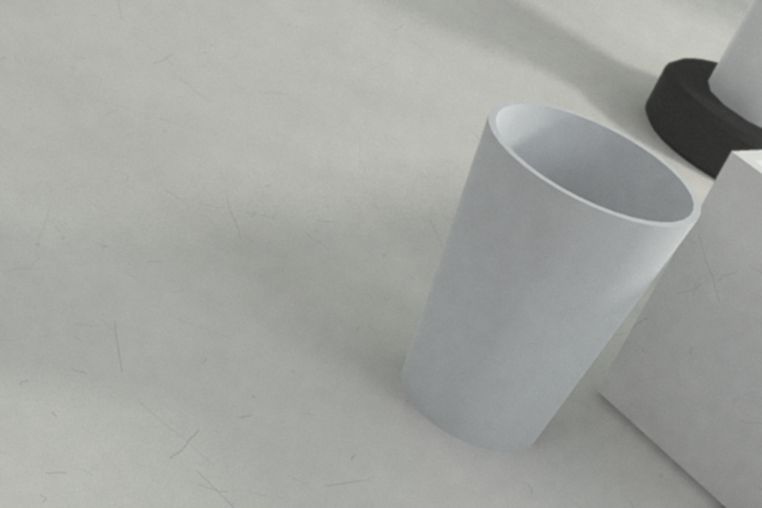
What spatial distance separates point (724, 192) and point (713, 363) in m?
0.068

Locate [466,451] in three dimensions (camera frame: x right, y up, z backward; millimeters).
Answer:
(32, -74, -578)

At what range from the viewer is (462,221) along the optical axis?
56.1 centimetres

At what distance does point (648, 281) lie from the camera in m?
0.555

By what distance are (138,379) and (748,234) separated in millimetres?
240

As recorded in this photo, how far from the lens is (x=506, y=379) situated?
565 mm

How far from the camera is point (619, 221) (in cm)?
52.4

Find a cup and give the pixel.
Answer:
(539, 270)

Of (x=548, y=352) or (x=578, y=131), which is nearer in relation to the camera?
(x=548, y=352)

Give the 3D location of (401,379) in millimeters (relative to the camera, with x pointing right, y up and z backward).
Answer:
(8, -49, -602)

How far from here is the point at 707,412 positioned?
0.616 metres

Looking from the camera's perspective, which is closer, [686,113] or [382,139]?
[382,139]

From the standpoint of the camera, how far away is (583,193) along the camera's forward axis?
60.3 centimetres

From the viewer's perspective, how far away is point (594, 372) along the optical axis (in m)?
0.670

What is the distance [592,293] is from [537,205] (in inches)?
1.54

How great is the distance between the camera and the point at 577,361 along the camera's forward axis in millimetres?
567

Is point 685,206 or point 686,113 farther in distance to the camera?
point 686,113

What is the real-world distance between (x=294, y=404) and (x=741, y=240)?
0.186 m
